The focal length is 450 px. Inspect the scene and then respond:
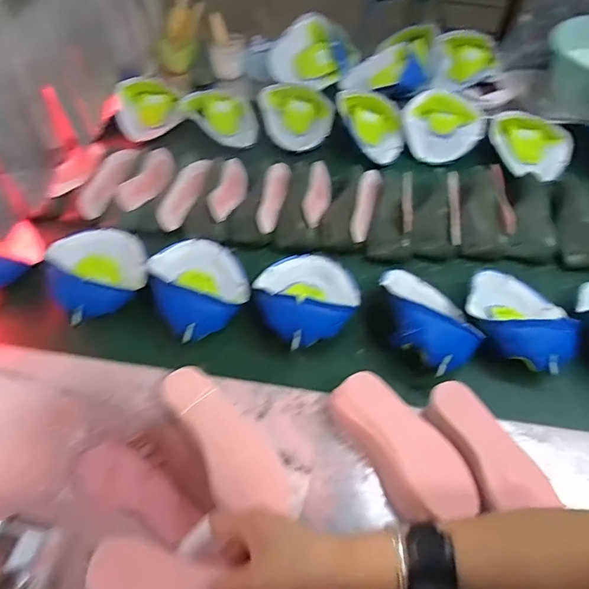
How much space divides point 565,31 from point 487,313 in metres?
1.372

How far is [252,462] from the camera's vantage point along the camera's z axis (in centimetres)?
52.4

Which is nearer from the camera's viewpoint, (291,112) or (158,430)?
(158,430)

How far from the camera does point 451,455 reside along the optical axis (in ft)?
1.821

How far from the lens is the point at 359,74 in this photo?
3.815ft

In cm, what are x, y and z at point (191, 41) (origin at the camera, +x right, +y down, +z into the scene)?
(-27.5, -67.4, 120.2)

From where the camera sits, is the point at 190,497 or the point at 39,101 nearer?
the point at 190,497

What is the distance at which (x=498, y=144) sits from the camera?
1.019 m

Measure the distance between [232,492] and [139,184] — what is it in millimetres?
634

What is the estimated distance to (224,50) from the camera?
47.18 inches

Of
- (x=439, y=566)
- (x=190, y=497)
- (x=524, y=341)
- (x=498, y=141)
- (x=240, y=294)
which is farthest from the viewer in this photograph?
(x=498, y=141)

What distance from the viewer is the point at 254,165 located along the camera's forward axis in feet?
3.558

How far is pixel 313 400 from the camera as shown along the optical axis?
0.650m

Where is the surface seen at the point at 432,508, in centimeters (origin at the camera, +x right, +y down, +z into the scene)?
(15.7, 24.4, 51.4)

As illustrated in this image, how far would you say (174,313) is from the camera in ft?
2.319

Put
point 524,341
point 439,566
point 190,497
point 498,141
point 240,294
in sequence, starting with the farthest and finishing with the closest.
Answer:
point 498,141 > point 240,294 > point 524,341 > point 190,497 > point 439,566

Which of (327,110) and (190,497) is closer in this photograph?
(190,497)

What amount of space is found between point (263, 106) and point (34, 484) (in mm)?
896

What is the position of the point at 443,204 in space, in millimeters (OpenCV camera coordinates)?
(286, -173, 866)

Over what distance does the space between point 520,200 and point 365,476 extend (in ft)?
2.112

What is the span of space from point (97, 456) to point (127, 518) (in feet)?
0.307

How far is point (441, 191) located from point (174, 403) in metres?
0.637

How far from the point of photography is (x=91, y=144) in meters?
0.991
